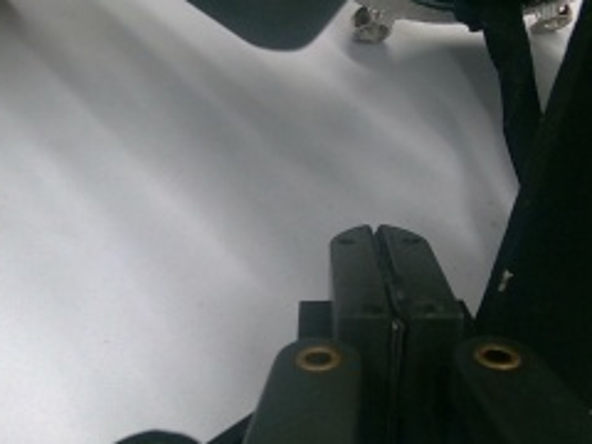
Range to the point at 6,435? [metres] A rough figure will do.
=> 0.10 m.
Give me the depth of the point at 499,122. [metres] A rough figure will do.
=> 0.15 m.
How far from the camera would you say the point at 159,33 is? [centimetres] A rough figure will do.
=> 17 cm.
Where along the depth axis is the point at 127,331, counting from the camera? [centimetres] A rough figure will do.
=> 12 cm.
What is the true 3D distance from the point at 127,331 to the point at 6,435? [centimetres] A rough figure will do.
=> 3 cm.
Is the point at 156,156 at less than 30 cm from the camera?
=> Yep.
